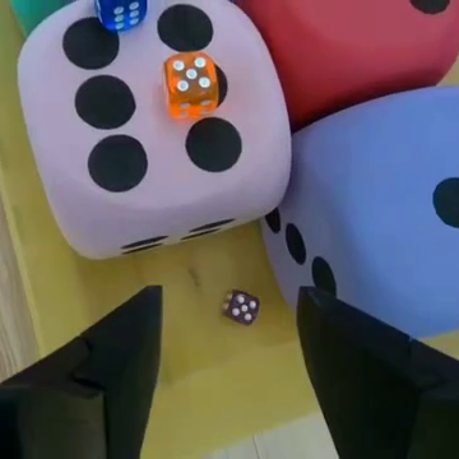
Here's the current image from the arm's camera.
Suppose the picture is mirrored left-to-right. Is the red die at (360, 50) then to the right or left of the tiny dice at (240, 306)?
Left.

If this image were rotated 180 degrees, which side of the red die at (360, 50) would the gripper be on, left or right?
Right.

